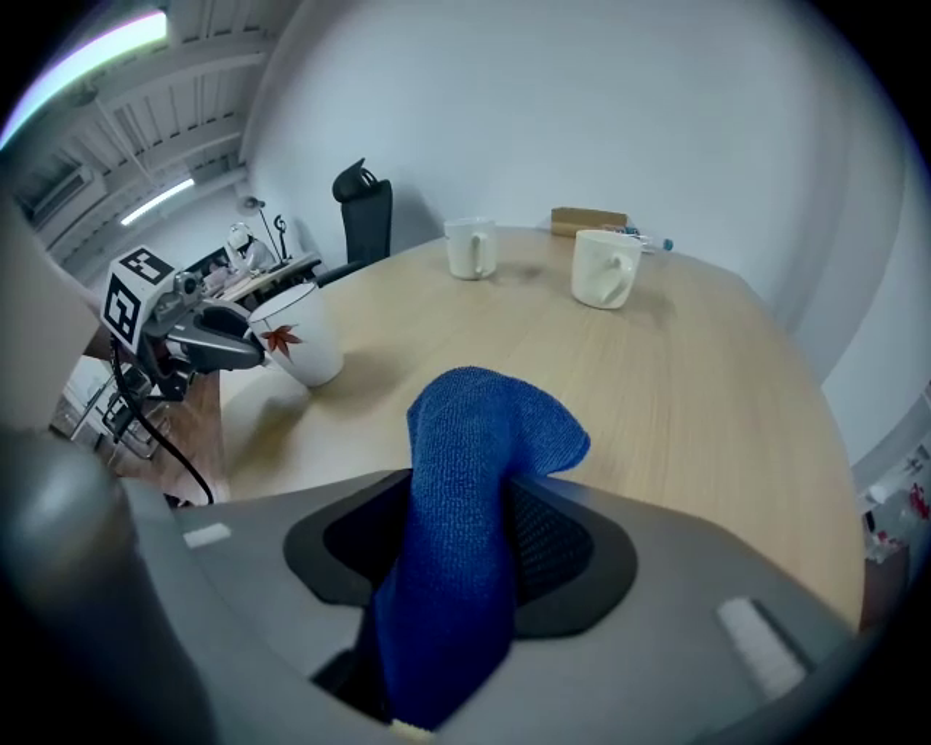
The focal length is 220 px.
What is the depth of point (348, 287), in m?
0.462
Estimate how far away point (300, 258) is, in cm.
120.2
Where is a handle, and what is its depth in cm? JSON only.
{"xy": [621, 262], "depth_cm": 20.9}
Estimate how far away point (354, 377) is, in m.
0.222
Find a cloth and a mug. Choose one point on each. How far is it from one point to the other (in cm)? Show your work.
Cloth: pixel (480, 428), depth ≈ 9.4 cm
Mug: pixel (470, 239), depth ≈ 33.1 cm
Gap across the image ≈ 23.8 cm
Depth gap = 33.1 − 9.4 = 23.7 cm
Total distance = √(gap across the image² + depth gap²) = √(23.8² + 23.7²) = 33.6 cm
